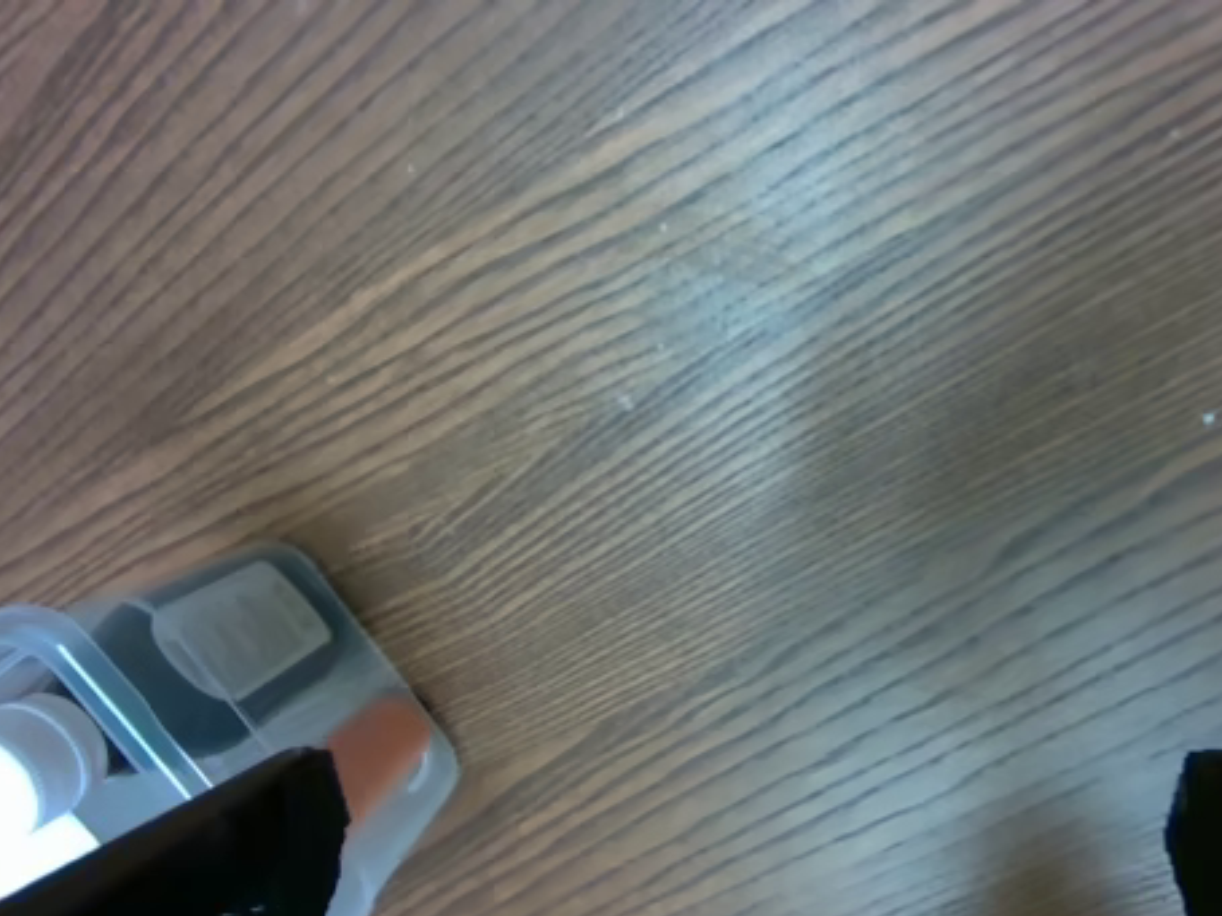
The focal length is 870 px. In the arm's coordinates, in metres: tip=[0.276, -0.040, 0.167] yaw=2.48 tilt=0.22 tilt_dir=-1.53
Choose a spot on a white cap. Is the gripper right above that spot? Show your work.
White cap: pixel (14, 766)
Spot straight below the gripper: (832, 444)
Gap right in the image ≈ -0.181 m
Gap up in the image ≈ -0.059 m
Image right, in the arm's axes = (cos(yaw), sin(yaw)) = (cos(2.48), sin(2.48)) = (-0.789, 0.614)
Image up, in the arm's axes = (-sin(yaw), cos(yaw)) = (-0.614, -0.789)
Move = gap right · image right + gap up · image up = -0.181 · (-0.789, 0.614) + (-0.059) · (-0.614, -0.789) = (0.179, -0.065) m
New position = tip + move = (0.276, -0.040) + (0.179, -0.065) = (0.455, -0.105) m
Length of the move = √(0.179² + (-0.065)²) = 0.190 m
Lined up (within 0.02 m)? 0.190 ≥ 0.02, so no
